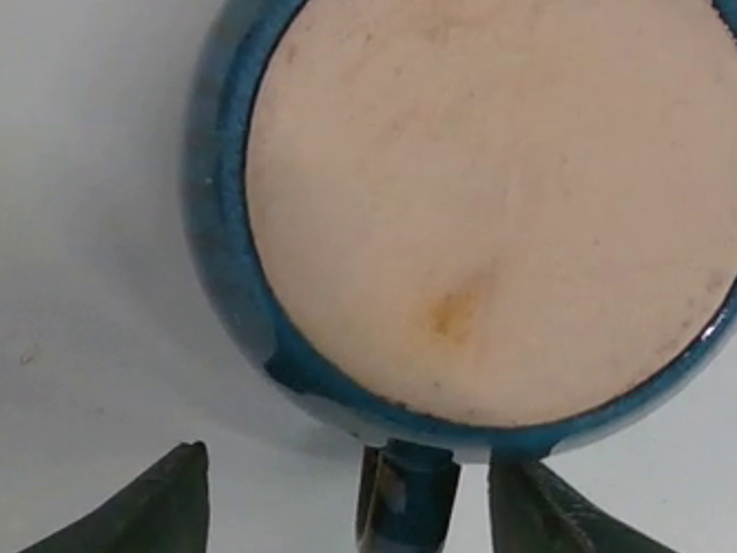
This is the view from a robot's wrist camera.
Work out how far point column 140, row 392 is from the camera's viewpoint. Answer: Approx. 0.172 metres.
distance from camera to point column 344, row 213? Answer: Approx. 0.105 metres.
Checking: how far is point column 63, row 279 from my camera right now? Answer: Approx. 0.169 metres.
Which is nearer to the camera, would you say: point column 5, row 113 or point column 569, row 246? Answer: Point column 569, row 246.
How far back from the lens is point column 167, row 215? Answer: Approx. 0.168 metres.
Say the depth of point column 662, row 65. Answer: Approx. 0.104 metres.
